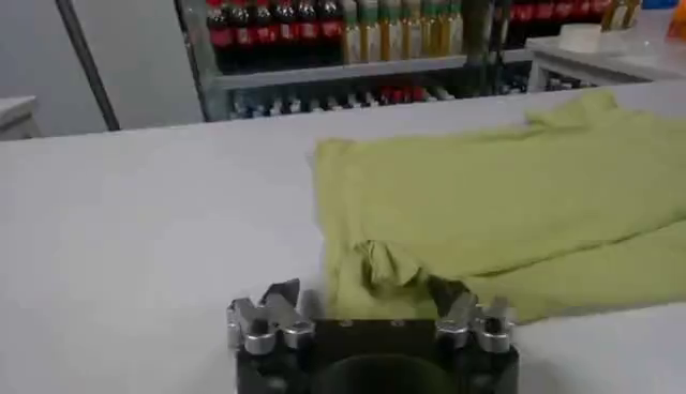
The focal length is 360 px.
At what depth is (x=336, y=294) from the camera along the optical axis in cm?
23.8

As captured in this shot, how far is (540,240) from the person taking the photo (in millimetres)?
269

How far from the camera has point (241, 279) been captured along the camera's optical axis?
0.839 feet

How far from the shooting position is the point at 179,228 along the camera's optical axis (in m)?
0.316

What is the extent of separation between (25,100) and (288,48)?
0.735m

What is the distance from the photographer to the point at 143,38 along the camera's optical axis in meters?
1.631

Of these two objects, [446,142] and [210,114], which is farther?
[210,114]

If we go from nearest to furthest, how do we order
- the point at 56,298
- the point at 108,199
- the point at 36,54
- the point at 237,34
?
the point at 56,298, the point at 108,199, the point at 237,34, the point at 36,54

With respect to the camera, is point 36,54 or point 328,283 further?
point 36,54

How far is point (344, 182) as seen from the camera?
370 mm

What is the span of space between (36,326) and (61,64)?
1.946m

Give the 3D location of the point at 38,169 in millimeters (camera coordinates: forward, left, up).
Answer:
(452, 395, 41)

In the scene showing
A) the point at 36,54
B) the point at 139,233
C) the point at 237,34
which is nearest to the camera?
the point at 139,233

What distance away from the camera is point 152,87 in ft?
5.705

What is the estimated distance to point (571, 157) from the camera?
0.381 metres

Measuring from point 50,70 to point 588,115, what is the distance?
2133 millimetres

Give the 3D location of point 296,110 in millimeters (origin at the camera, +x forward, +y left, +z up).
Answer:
(1279, 172, 328)

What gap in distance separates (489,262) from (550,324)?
0.183 ft

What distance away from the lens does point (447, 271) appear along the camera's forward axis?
0.247m

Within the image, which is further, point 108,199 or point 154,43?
point 154,43

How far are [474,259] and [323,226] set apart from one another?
12.4 cm

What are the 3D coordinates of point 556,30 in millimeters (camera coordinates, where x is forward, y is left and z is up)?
(1303, -791, 636)

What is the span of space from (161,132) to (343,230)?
398 mm
